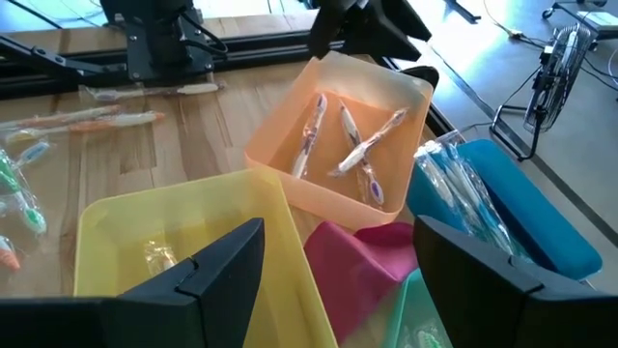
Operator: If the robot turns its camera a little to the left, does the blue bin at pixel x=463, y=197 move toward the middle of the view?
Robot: no
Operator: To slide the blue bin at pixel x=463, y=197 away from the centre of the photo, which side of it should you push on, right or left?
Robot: left
